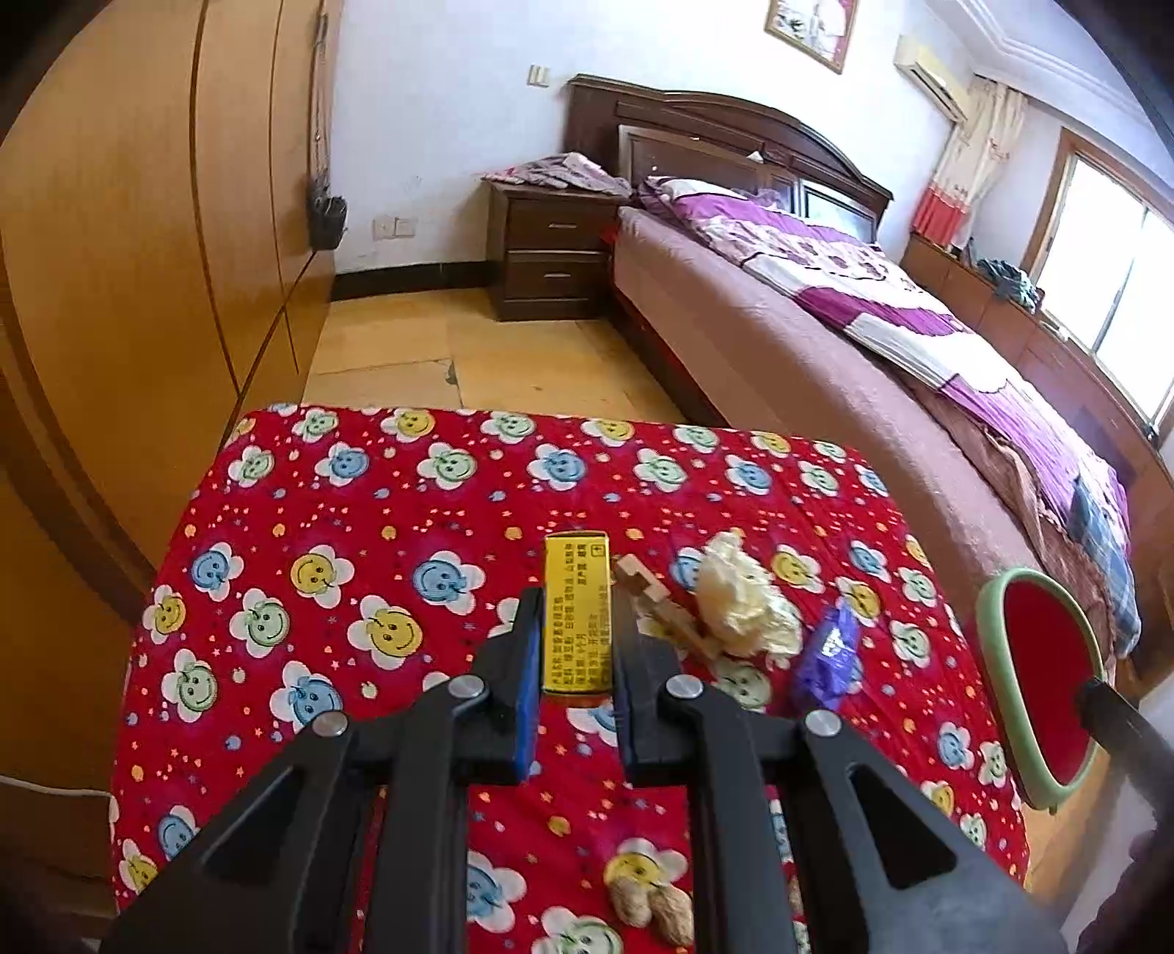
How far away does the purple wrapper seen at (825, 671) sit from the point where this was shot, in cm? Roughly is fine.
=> 19 centimetres.
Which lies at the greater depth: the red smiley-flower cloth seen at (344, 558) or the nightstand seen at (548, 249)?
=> The nightstand.
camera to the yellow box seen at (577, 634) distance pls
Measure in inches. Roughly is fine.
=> 4 inches.
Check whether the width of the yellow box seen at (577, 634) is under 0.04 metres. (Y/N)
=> Y.
